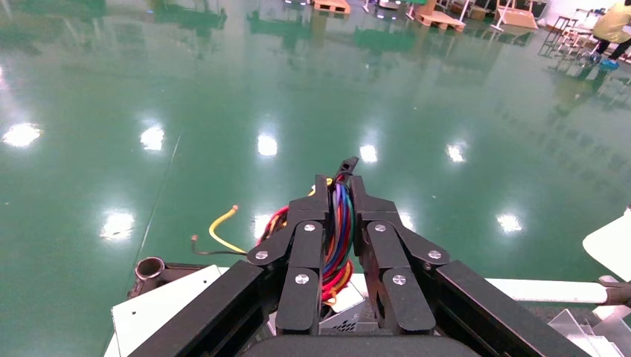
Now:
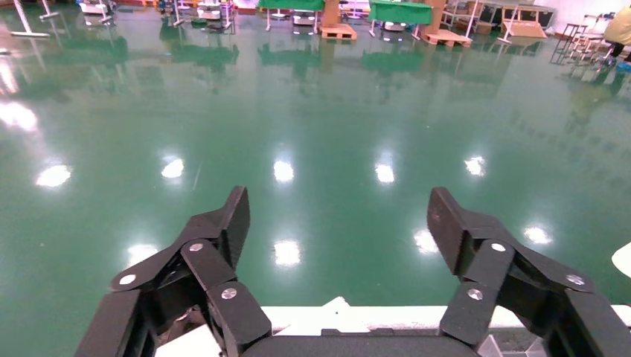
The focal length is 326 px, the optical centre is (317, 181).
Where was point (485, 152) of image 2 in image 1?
[468, 138]
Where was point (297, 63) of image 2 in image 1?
[287, 34]
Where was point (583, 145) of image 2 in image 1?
[561, 138]
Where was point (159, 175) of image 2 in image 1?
[137, 139]
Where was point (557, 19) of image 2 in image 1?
[550, 11]
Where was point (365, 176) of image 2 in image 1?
[349, 154]
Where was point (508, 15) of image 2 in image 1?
[503, 2]
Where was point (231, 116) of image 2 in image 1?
[216, 83]
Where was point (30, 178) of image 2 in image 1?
out of view
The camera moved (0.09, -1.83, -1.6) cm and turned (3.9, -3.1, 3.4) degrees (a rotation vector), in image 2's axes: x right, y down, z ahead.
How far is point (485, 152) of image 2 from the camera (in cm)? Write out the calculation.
In image 1: (468, 138)
Lens distortion: small
With the camera's turn undone = (468, 138) rotated by (-3.9, 3.1, -3.4) degrees = (486, 150)
Parallax in y = 150 − 152 = -2 px, too small to triangulate
Depth by eye ≈ 264.3 cm
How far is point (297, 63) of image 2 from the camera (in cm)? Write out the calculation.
In image 1: (287, 34)
Lens distortion: small
With the camera's turn undone = (287, 34) rotated by (-3.9, 3.1, -3.4) degrees = (298, 62)
Parallax in x = 298 − 297 = 1 px, too small to triangulate
Depth by eye ≈ 404.7 cm
